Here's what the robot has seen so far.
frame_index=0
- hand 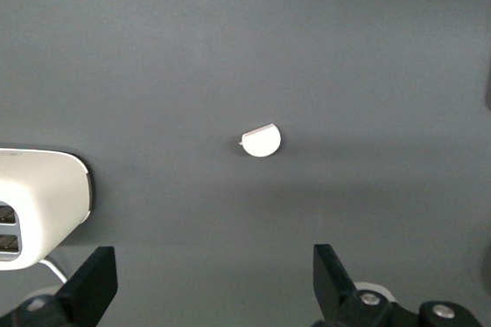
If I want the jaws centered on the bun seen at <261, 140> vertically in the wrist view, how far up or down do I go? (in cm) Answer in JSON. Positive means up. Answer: {"up_cm": 2.6}
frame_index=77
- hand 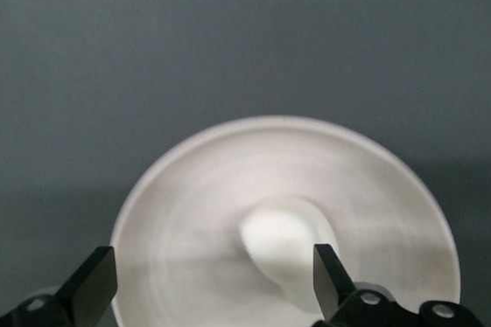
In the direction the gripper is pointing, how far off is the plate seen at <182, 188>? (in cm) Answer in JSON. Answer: {"estimate_cm": 4.9}
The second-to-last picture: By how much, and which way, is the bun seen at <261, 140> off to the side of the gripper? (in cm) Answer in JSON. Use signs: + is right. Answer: {"right_cm": 4.8}
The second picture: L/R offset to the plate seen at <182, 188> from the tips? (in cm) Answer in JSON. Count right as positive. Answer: {"right_cm": -2.4}
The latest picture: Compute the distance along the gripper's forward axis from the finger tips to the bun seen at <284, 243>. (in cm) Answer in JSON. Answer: {"estimate_cm": 4.8}
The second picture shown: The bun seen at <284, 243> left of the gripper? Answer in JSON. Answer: {"estimate": false}
